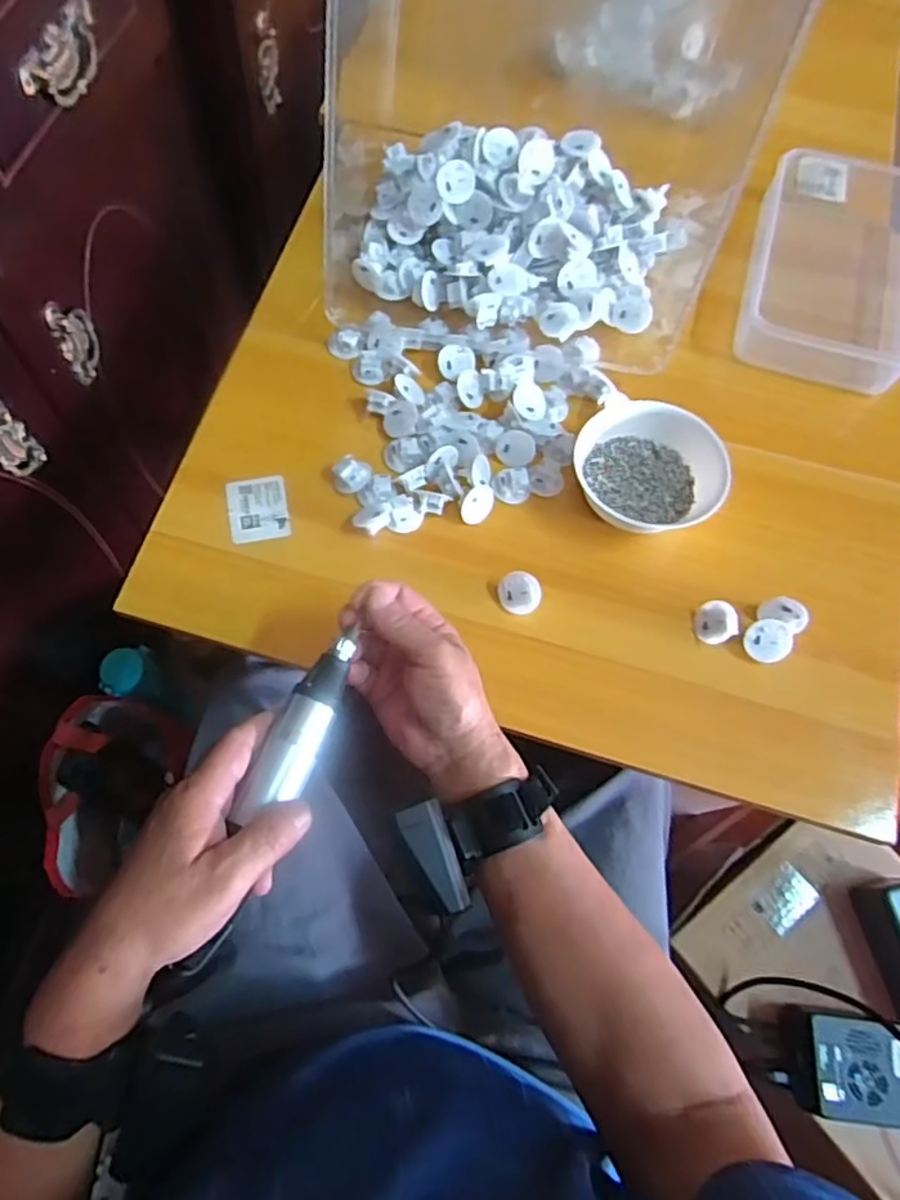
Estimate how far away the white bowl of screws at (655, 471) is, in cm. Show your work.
Endpoints: (573, 466), (732, 466)
Real size ≈ 13.2 cm
Size in pixels = 732 − 573 = 159 px
Focal length ≈ 710 px
Depth = focal length × real size / size in pixels = 710 × 13.2 / 159 = 58.9 cm
